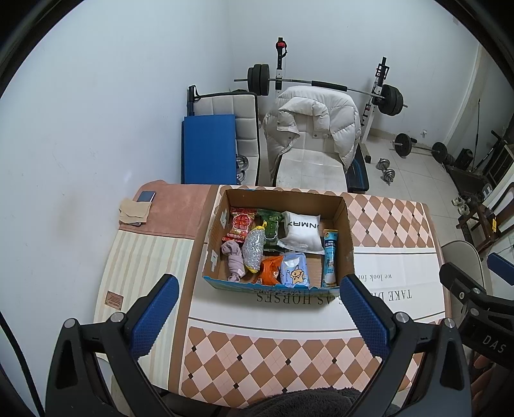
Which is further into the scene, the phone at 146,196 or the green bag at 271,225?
the phone

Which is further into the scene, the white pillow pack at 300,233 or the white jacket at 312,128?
the white jacket

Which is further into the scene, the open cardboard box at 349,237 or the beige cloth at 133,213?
the beige cloth

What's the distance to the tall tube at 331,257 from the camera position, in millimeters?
approx. 486 mm

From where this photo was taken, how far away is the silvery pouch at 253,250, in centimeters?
approx. 48.0 cm

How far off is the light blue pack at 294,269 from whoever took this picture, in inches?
approx. 19.1 in

